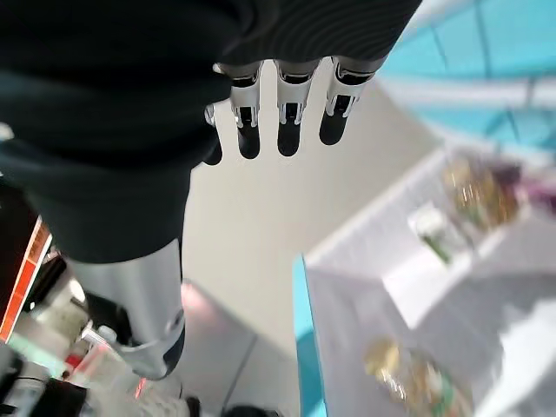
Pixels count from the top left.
[request] Estimate the camera's range to the spot at pixel (368, 93).
[1] 58.0 cm [2] 22.1 cm [3] 35.8 cm
[reply] 1
[request] Work out how far the spot at pixel (496, 188) is from the camera's viewpoint.
[1] 30.9 cm [2] 15.5 cm [3] 61.8 cm
[reply] 1
[request] Who's farther from the camera here, the spot at pixel (386, 254) or the spot at pixel (480, 226)?
[1] the spot at pixel (480, 226) [2] the spot at pixel (386, 254)
[reply] 2
[request] Tell me the distance between the camera and the spot at pixel (460, 252).
[1] 18.8 cm [2] 33.2 cm [3] 103.5 cm [4] 58.6 cm
[reply] 2
[request] Of the spot at pixel (194, 208) and the spot at pixel (228, 117), which one is farther from the camera?
[1] the spot at pixel (194, 208) [2] the spot at pixel (228, 117)
[reply] 1
